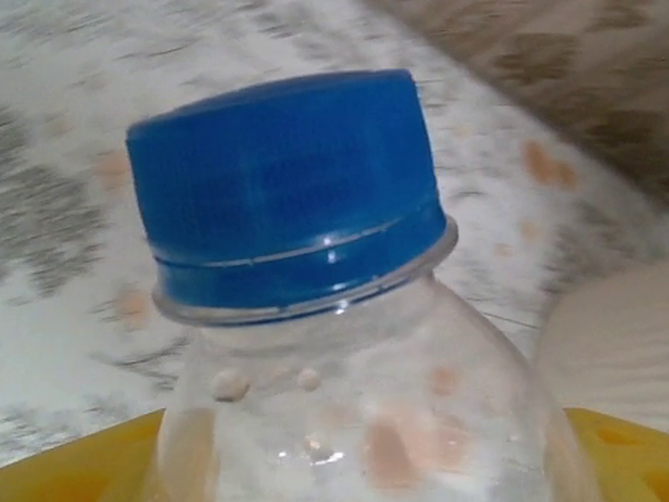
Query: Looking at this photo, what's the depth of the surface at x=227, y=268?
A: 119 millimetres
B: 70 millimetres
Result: B
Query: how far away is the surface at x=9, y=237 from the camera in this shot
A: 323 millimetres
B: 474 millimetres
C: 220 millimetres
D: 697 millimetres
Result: C
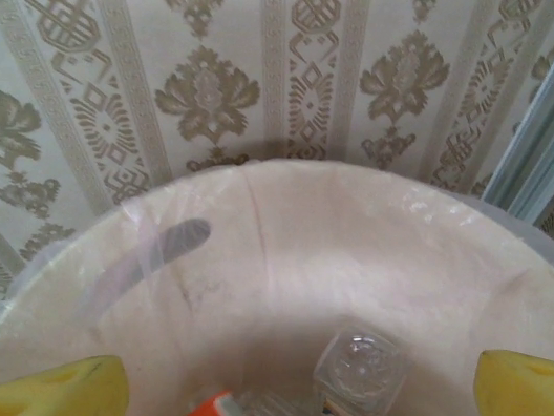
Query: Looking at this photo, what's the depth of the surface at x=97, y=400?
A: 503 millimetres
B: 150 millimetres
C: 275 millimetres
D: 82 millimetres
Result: D
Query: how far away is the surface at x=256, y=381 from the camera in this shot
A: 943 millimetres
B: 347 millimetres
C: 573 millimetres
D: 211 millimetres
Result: B
